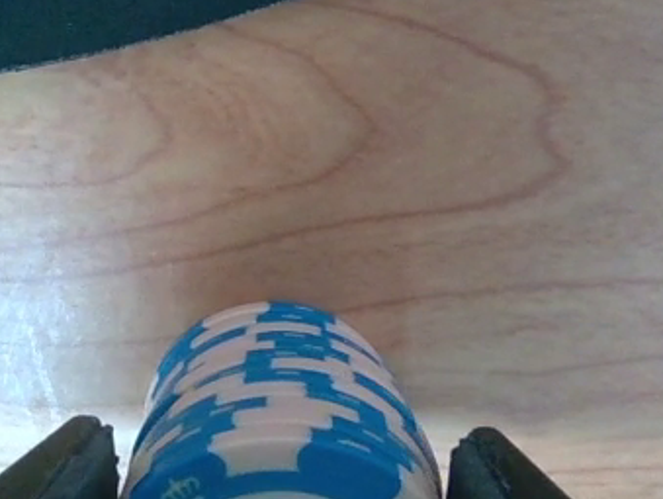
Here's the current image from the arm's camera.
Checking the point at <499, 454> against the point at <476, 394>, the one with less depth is the point at <499, 454>.
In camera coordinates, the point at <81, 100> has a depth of 0.106 m.
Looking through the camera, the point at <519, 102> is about 0.110 m away.
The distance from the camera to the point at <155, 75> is 0.106 m.
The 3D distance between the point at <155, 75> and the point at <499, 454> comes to 0.066 m.
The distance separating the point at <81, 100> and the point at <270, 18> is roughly 0.029 m.
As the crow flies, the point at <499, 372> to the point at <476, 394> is 0.005 m.
